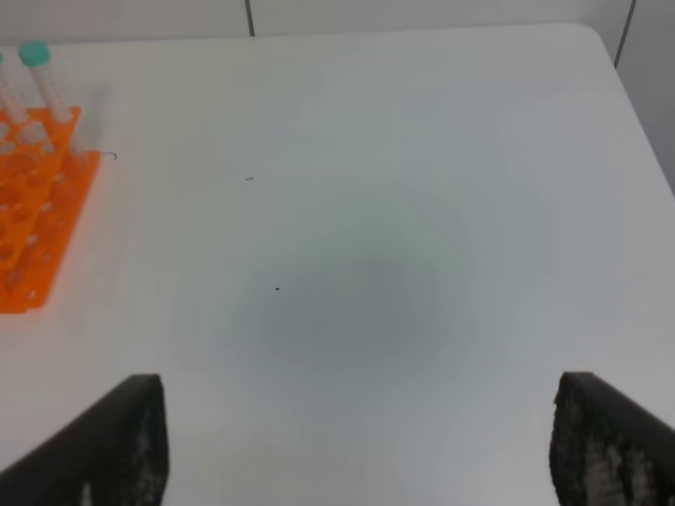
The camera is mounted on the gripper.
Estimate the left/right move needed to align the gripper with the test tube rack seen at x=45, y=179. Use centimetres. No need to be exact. 22 centimetres left
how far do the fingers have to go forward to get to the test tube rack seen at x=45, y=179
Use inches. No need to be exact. roughly 15 inches
